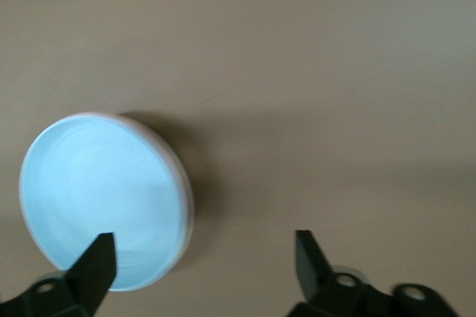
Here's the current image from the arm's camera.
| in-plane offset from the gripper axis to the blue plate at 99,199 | left 13 centimeters, down 5 centimeters |
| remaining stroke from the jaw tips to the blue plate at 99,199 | 18 centimeters |
